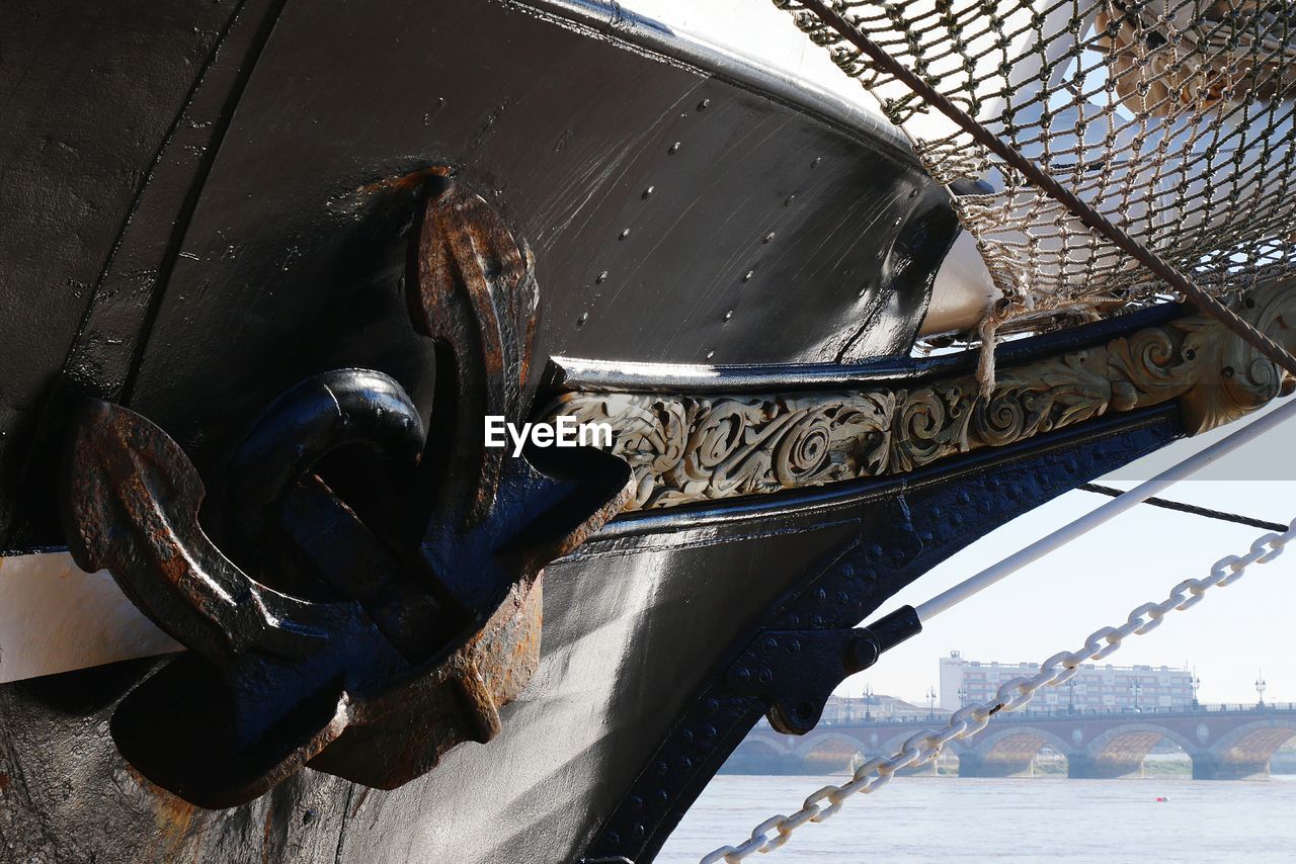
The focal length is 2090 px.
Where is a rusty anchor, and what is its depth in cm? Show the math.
Location: (333, 567)
Edge pixels: (147, 774), (536, 286)
Size in the image = sqrt((536 - 147)^2 + (774 - 286)^2) = 624 px
Physical size ≈ 140.0 cm
Depth = focal length * physical size / size in the image = 2090 * 140.0 / 624 = 468.9 cm
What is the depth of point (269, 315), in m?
4.683
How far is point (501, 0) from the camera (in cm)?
456.0
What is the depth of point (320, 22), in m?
4.353
